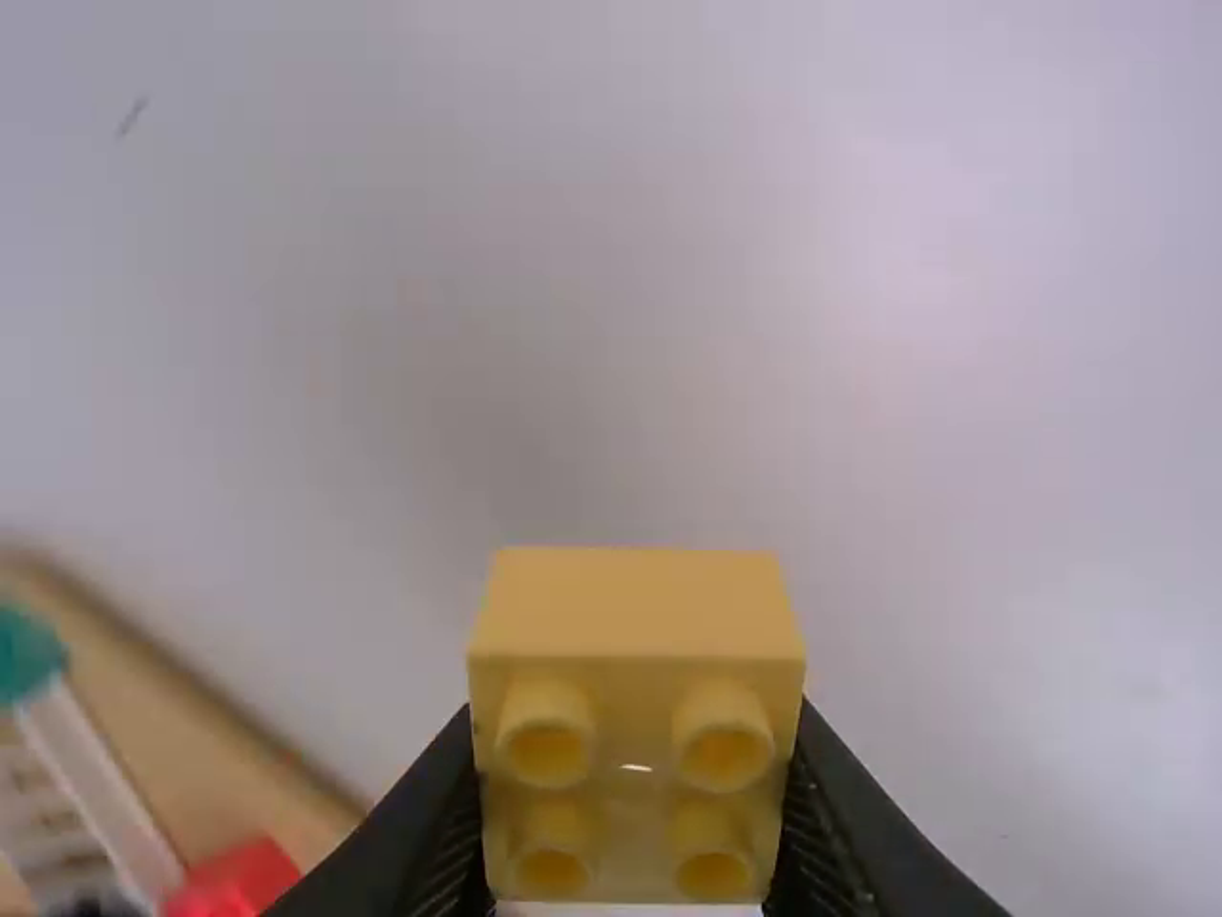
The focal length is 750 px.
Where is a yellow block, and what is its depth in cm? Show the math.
Location: (634, 673)
Edges: (474, 725), (795, 725)
Span in pixels = 795 - 474 = 321 px
True span: about 3.3 cm
Depth = focal length * true span / span in pixels = 750 * 3.3 / 321 = 7.7 cm
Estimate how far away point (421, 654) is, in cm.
20.3
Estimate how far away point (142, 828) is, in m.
0.225
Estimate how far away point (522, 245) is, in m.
0.163
